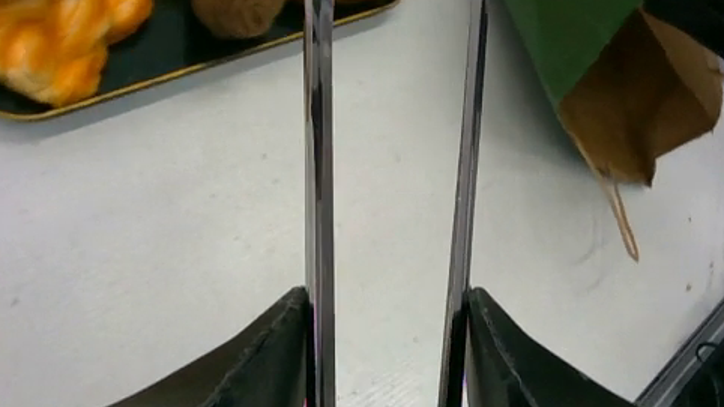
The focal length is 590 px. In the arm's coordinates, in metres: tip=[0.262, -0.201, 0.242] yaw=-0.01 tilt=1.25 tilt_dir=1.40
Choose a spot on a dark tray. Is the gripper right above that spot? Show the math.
Dark tray: at (149, 62)
Where the gripper would land: (233, 367)
Gap right in the picture ≈ -0.076 m
Gap up in the picture ≈ 0.185 m
Picture right, in the arm's axes = (cos(yaw), sin(yaw)) = (cos(-0.01), sin(-0.01)) = (1.000, -0.010)
Picture up, in the arm's axes = (-sin(yaw), cos(yaw)) = (0.010, 1.000)
Move = gap right · picture right + gap up · picture up = -0.076 · (1.000, -0.010) + 0.185 · (0.010, 1.000) = (-0.074, 0.186) m
Goal = tip + move = (0.262, -0.201) + (-0.074, 0.186) = (0.188, -0.015) m
Length of the move = √((-0.074)² + 0.186²) = 0.200 m
Lined up (within 0.02 m)? 0.200 ≥ 0.02, so no
